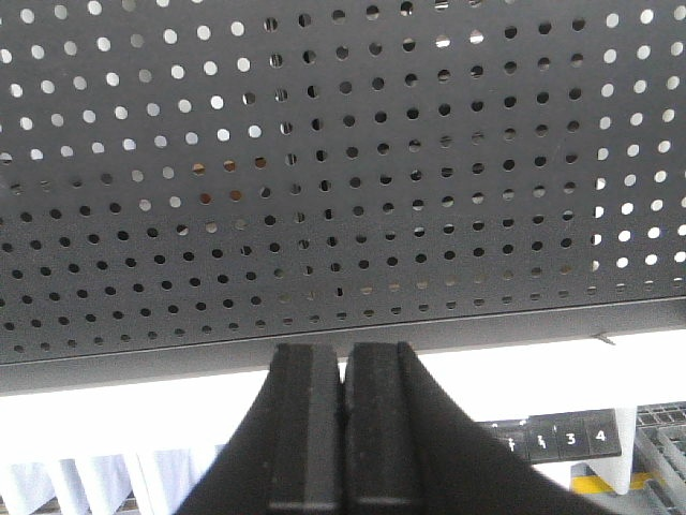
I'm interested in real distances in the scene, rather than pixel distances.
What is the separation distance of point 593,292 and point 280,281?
0.177 meters

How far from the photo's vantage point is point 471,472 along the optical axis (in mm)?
67

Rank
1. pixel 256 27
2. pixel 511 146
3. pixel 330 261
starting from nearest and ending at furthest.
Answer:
pixel 256 27 → pixel 511 146 → pixel 330 261

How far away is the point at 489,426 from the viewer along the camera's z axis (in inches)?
12.02

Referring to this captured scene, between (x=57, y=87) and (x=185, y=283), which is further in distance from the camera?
(x=185, y=283)

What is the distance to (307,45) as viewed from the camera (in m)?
0.249

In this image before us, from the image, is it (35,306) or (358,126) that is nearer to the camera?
(358,126)

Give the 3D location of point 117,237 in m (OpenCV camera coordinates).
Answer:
(-0.119, -0.001, 0.283)

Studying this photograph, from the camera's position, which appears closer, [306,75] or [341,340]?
[306,75]

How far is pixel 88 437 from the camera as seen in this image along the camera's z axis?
30.3cm

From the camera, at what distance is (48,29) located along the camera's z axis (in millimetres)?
245

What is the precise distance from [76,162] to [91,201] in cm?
2.1

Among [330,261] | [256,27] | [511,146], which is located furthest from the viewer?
[330,261]

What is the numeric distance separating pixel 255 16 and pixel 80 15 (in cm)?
7.9

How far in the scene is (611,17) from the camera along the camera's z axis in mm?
249

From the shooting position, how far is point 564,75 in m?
0.255

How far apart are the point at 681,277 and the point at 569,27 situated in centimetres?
15.4

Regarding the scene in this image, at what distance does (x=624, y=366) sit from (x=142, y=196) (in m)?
0.270

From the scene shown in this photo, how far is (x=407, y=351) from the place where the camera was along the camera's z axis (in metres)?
0.107

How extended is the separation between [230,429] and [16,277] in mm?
144

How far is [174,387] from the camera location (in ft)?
1.015

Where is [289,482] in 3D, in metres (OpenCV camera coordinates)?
(-0.007, 0.032, 0.071)

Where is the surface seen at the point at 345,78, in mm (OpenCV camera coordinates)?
(2, -77, 254)
